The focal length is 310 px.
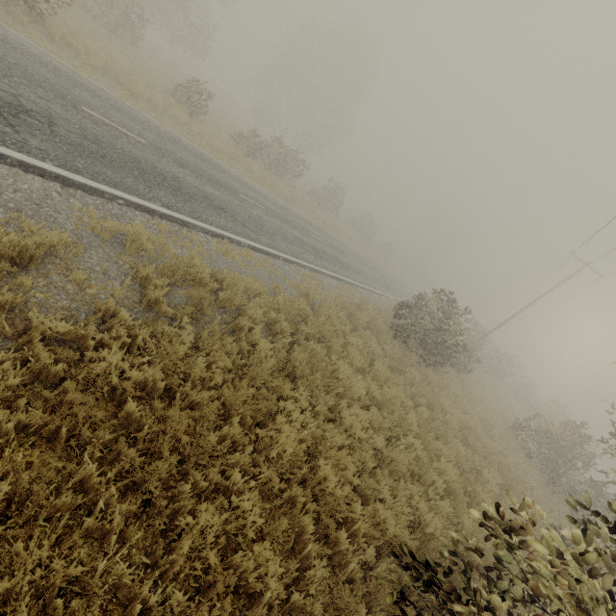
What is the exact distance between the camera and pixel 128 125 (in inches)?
373

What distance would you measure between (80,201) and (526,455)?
22.1 metres

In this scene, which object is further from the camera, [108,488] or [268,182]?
[268,182]

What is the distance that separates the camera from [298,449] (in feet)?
15.3

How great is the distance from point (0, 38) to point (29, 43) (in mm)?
1572

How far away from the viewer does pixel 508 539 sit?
3074 millimetres

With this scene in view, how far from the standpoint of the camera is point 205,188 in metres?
10.5

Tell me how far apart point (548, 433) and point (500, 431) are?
3476 millimetres

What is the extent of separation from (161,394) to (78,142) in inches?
239

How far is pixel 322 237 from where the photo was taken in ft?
67.6

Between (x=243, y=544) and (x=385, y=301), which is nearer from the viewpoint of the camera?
(x=243, y=544)

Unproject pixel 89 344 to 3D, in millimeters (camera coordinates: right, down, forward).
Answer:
(-2598, 430, 3670)

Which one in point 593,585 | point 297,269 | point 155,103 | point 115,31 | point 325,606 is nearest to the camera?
point 593,585

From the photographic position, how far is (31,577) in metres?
2.14

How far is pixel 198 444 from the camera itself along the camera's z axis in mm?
3754

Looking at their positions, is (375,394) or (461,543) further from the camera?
(375,394)

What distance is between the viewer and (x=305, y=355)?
23.8 feet

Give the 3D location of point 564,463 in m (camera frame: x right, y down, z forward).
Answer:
(13.07, 7.92, 15.70)

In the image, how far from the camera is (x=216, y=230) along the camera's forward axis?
348 inches

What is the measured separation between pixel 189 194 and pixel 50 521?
835 cm

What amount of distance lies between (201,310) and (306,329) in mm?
3039

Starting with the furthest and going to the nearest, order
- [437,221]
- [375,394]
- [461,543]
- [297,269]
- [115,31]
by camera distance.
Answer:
[437,221], [115,31], [297,269], [375,394], [461,543]
